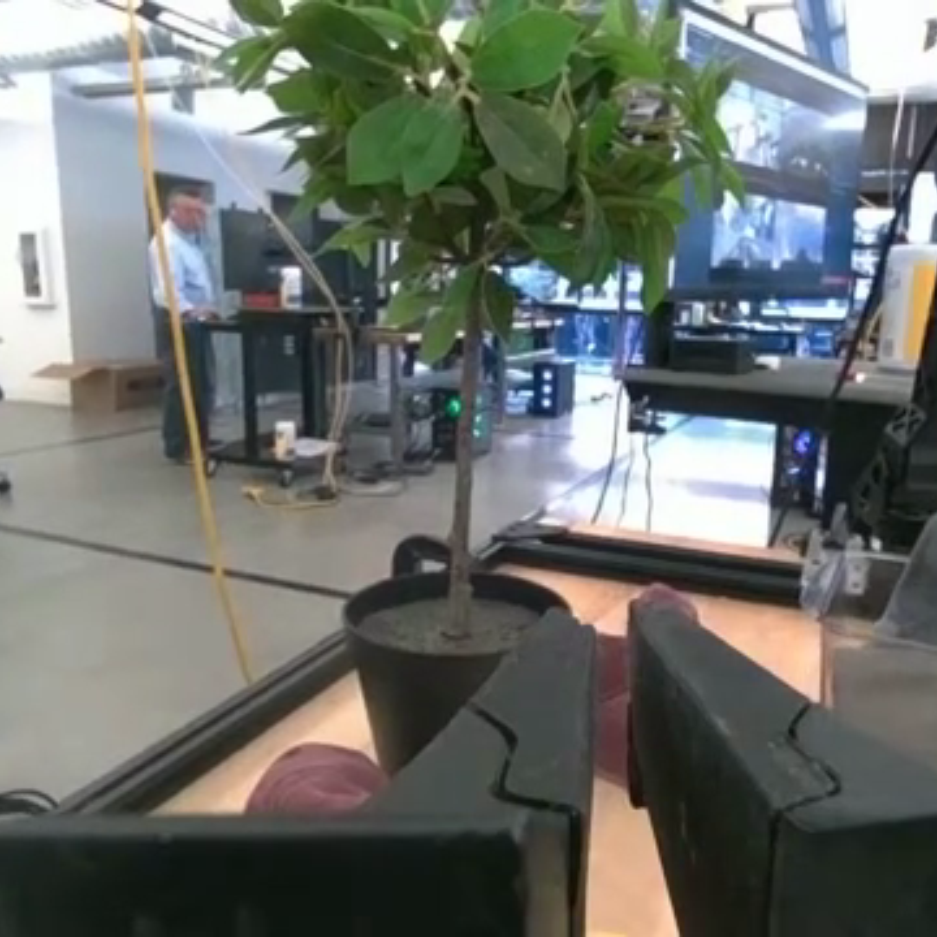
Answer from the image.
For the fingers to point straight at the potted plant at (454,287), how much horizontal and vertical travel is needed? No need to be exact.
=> That's 2 inches to the left and 0 inches up.
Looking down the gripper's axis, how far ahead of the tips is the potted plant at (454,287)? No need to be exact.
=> Around 13 inches to go.
